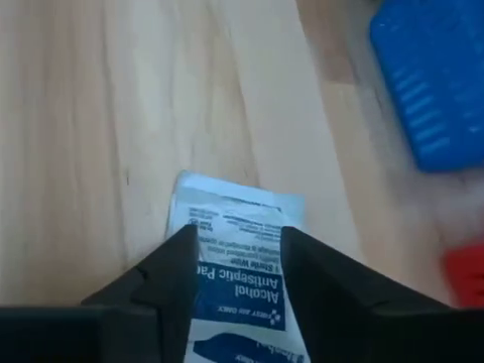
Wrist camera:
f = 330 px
Q1. how much to move the arm left or right and up or down so it lines up with the alcohol prep pad packet near <232, 256>
Measure in m.
A1. Go 0.002m left and 0.010m down.

